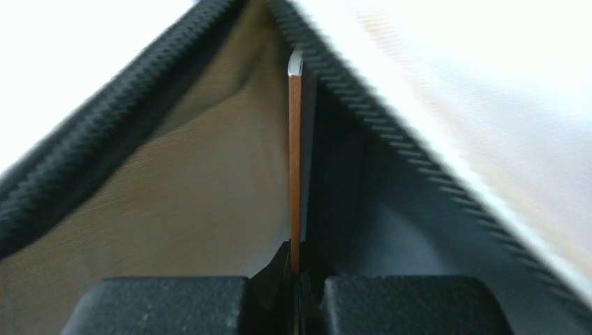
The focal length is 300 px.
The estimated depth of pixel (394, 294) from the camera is 1.3 in.
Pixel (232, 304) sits 1.3 in from the camera.
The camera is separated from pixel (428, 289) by 1.3 in.
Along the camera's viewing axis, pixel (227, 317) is 1.2 in out.
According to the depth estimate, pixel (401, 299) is 1.3 in from the camera.
